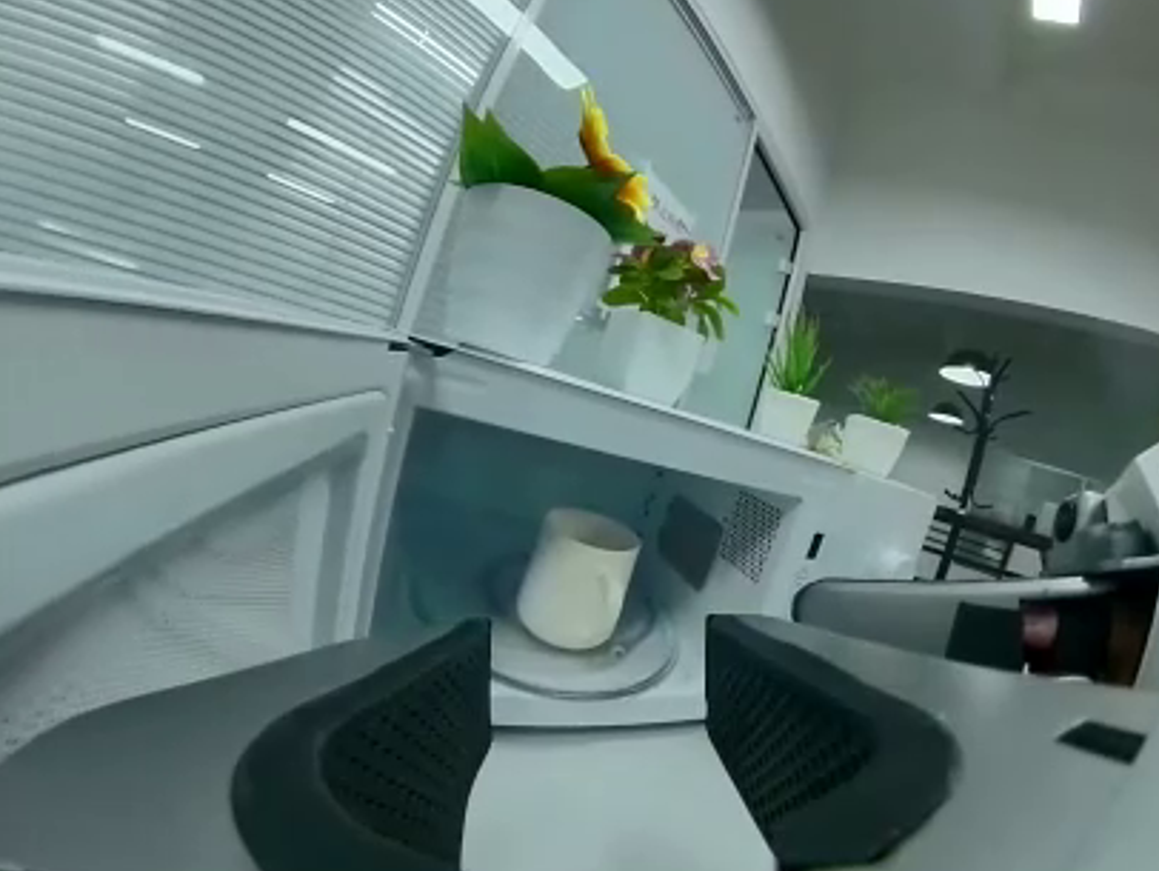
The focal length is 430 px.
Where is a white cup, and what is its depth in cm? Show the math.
Location: (580, 572)
Edges: (528, 564), (623, 596)
Size in pixels = √((623 - 528)² + (596 - 564)²) = 100 px
Real size ≈ 7.6 cm
Distance = focal length × real size / size in pixels = 430 × 7.6 / 100 = 32.7 cm
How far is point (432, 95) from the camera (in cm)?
70.9
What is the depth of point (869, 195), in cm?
233.2
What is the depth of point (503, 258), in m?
0.24
